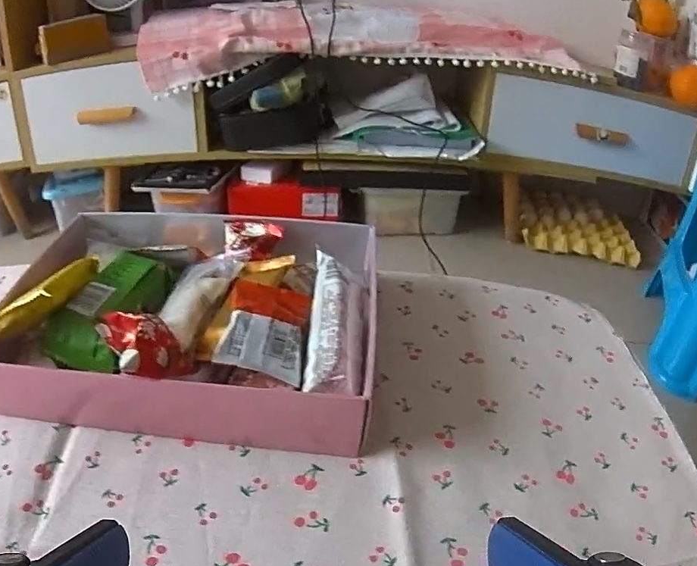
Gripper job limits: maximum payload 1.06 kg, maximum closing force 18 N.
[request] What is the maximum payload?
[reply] The maximum payload is 1.06 kg.
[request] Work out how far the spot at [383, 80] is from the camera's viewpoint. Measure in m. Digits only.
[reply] 1.092
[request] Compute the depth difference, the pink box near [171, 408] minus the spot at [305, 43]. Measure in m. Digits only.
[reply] -0.669
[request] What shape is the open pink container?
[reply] It is rectangular with low, straight sides.
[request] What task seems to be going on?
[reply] Picking or sorting packaged snacks
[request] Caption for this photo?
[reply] An open pink box of colorful packets sits on a cherry-patterned cloth in front of a low cabinet.
